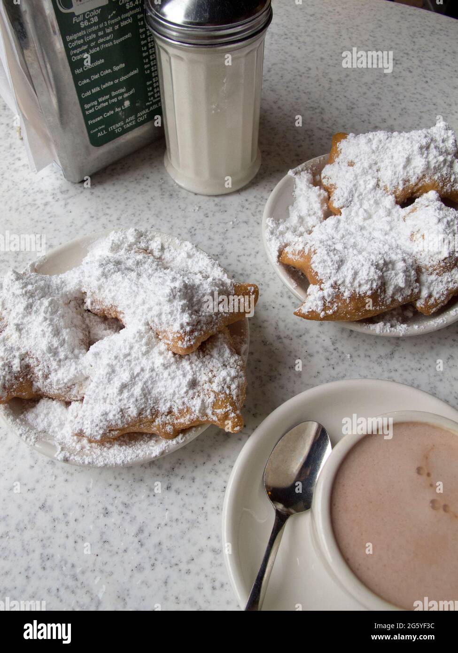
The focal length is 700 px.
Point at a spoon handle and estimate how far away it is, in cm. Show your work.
Location: (267, 563)
Opposite edges: (252, 610), (283, 512)
Apparent size = √((283 - 252)² + (610 - 512)²) = 103 px
True size ≈ 4.6 cm
Depth = focal length × true size / apparent size = 700 × 4.6 / 103 = 31.3 cm
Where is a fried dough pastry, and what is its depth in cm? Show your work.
Location: (163, 288)
Opposite edges: (82, 263), (251, 313)
Apparent size = √((251 - 82)² + (313 - 263)²) = 176 px
True size ≈ 9.0 cm
Depth = focal length × true size / apparent size = 700 × 9.0 / 176 = 35.8 cm
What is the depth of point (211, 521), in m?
0.346
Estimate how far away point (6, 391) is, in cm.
33.5
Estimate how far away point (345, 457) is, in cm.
32.3
